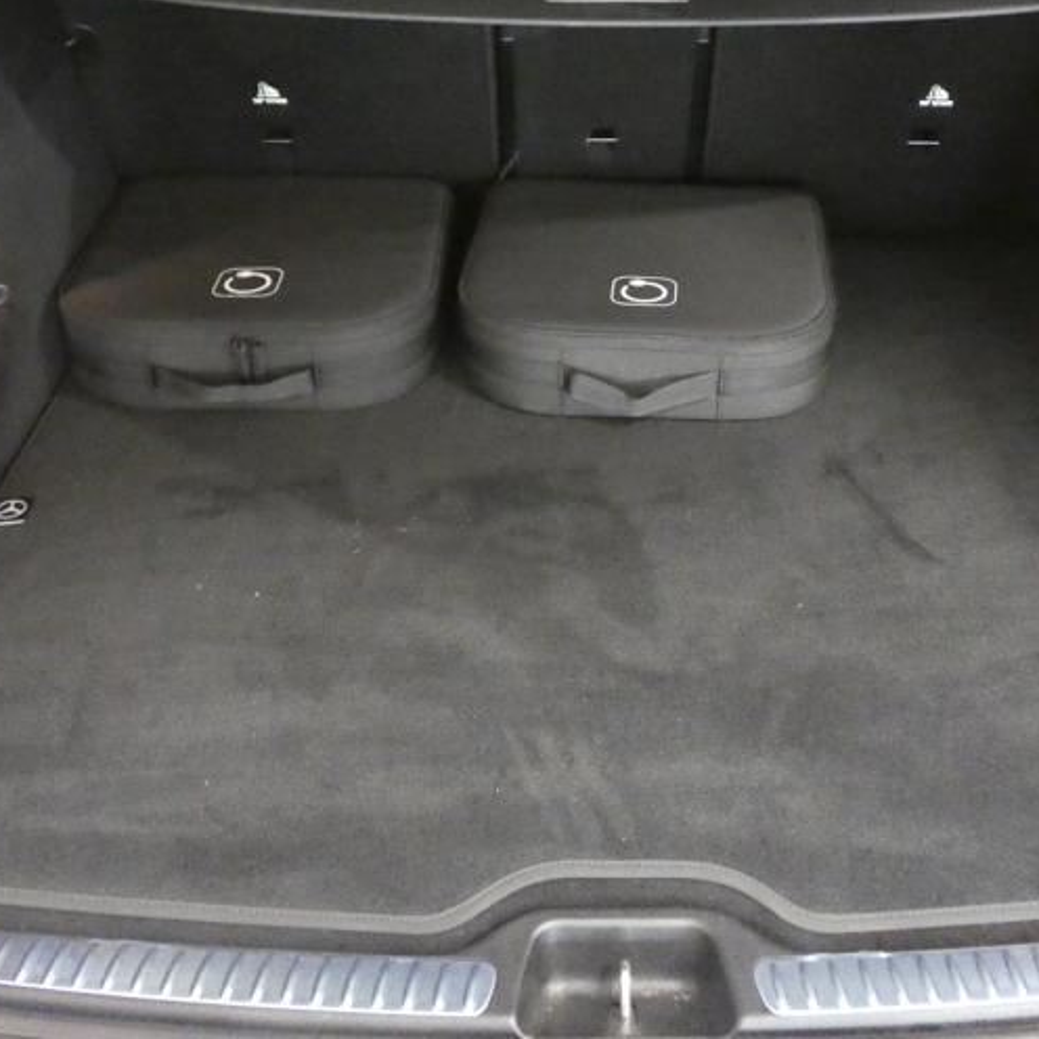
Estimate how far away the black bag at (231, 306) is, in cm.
154.9
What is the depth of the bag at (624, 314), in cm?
153.6
